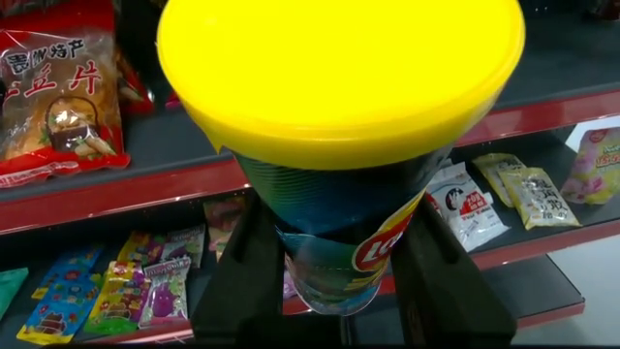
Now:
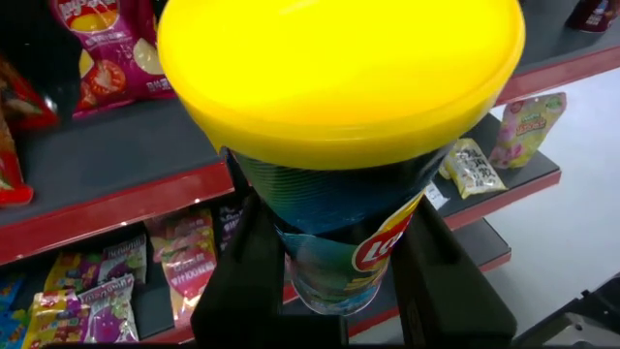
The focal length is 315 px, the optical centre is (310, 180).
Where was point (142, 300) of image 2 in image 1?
[195, 282]
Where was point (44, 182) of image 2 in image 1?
[138, 153]
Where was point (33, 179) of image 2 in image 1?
[131, 150]
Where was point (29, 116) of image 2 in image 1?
[134, 102]
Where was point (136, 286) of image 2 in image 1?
[191, 269]
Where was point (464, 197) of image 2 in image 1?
[528, 228]
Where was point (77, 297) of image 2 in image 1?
[143, 270]
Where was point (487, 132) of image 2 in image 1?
[560, 162]
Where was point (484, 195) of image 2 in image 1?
[553, 229]
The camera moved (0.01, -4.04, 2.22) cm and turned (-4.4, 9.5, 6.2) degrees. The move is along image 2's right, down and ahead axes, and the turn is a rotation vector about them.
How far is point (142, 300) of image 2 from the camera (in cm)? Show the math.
Match in image 1: (195, 282)
Lens distortion: small
With the camera's turn undone = (195, 282) rotated by (4.4, -9.5, -6.2) degrees = (147, 278)
Shift in y = 278 - 300 = -22 px
Pixels from centre = 278 - 180 = 98 px
Depth = (focal length * move down - pixels from centre * move ahead) / shift = (315 * (-4.04) - 98 * 2.22) / (-22) = (-1272.6 - 217.56) / (-22) = -1490.16 / (-22) = 67.7 cm
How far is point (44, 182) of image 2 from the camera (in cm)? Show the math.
Match in image 1: (138, 153)
Lens distortion: small
With the camera's turn undone = (138, 153) rotated by (4.4, -9.5, -6.2) degrees = (57, 148)
Shift in y = 148 - 182 = -34 px
Pixels from centre = 148 - 180 = -32 px
Depth = (focal length * move down - pixels from centre * move ahead) / shift = (315 * (-4.04) - (-32) * 2.22) / (-34) = (-1272.6 - (-71.04)) / (-34) = -1201.56 / (-34) = 35.3 cm
